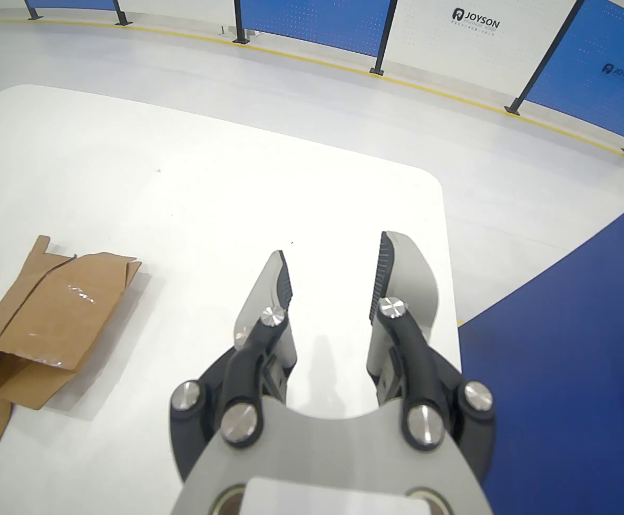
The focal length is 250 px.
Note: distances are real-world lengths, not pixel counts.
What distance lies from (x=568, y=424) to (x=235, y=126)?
684mm

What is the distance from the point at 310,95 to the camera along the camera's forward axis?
213.2 cm

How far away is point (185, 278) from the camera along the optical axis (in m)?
0.310

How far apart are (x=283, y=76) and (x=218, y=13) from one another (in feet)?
4.030

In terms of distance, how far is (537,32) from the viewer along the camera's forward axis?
1.838 m

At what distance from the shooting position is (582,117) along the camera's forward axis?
2165 mm

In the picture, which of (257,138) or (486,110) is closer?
(257,138)

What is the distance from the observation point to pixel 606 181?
1.910 metres

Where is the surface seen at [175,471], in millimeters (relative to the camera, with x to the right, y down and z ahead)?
(-113, 177, 208)

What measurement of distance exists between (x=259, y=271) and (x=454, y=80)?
3152mm

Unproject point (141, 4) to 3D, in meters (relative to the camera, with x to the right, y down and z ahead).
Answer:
(-1.950, -2.862, 2.656)

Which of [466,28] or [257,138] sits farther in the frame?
[466,28]

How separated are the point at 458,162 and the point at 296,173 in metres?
1.852

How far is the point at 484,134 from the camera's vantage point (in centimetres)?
208.0

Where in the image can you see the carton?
(54, 318)

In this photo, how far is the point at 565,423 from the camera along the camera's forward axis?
0.829 feet

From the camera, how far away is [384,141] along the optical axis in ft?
6.069

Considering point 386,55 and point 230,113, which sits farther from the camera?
point 386,55
